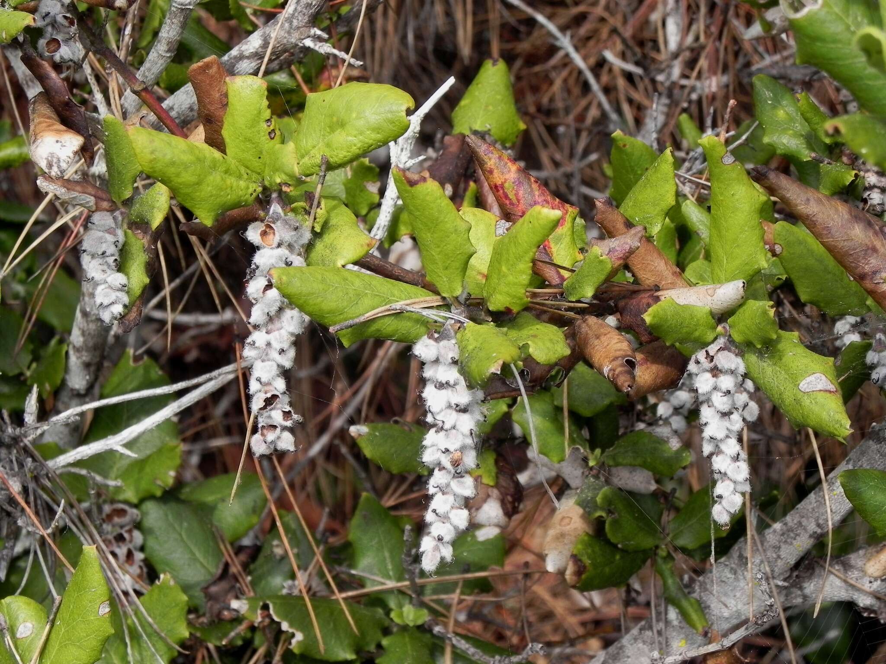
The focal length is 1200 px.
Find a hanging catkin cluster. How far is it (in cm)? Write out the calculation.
Pixel: (273, 329)
Opposite edges: (269, 453), (274, 204)
Size in the image = √((274 − 269)² + (453 − 204)²) = 249 px
Actual size ≈ 8.7 cm
Depth = focal length × actual size ÷ size in the image = 1200 × 8.7 ÷ 249 = 41.9 cm
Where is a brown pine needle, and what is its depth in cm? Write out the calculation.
Pixel: (829, 521)
Opposite edges: (810, 429), (817, 614)
Size in the image = √((817 − 810)² + (614 − 429)²) = 185 px
Actual size ≈ 7.7 cm
Depth = focal length × actual size ÷ size in the image = 1200 × 7.7 ÷ 185 = 49.9 cm
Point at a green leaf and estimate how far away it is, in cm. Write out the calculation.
Pixel: (352, 302)
Opposite edges: (272, 277), (428, 323)
Size in the image = √((428 − 272)² + (323 − 277)²) = 163 px
Actual size ≈ 5.6 cm
Depth = focal length × actual size ÷ size in the image = 1200 × 5.6 ÷ 163 = 41.2 cm
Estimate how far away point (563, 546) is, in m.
0.55
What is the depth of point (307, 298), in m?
0.40
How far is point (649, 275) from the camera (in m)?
0.45
